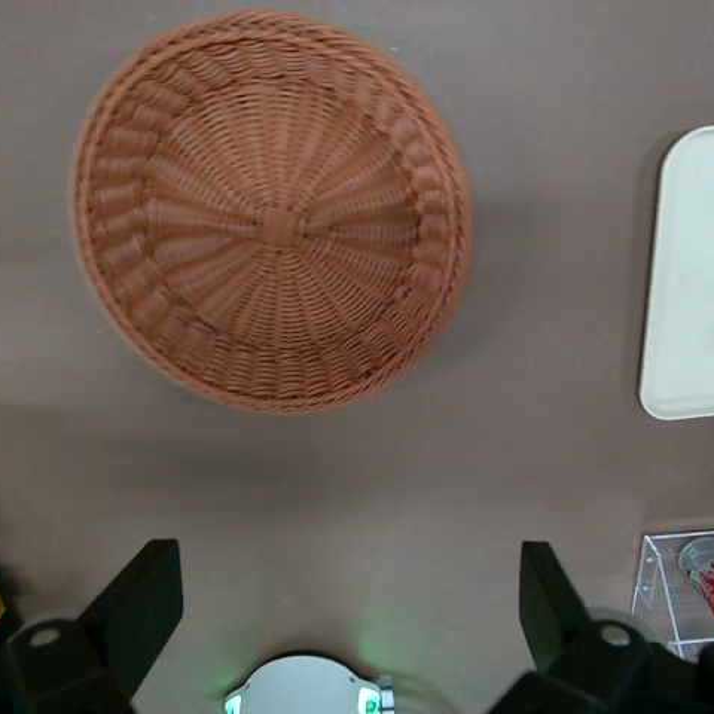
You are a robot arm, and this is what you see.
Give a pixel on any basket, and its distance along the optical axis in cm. <272, 208>, 46.0 cm
